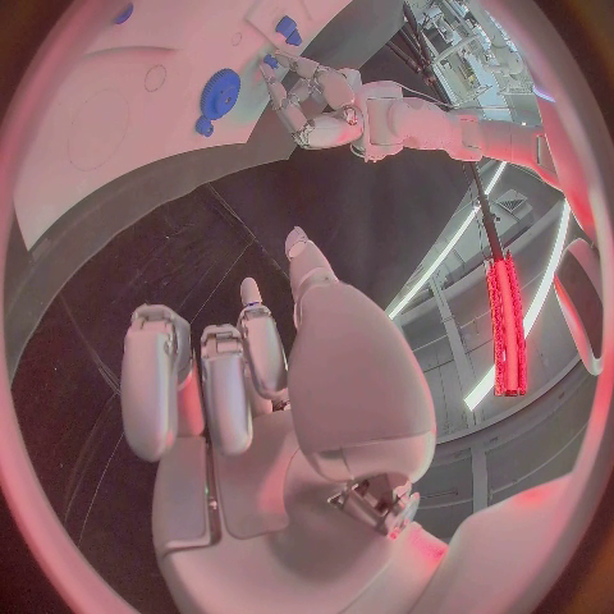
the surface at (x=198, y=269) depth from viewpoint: 69.8 centimeters
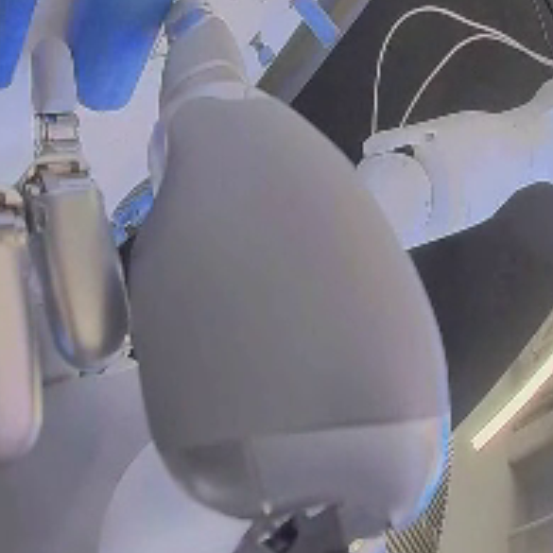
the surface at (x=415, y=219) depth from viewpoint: 42.3 centimeters
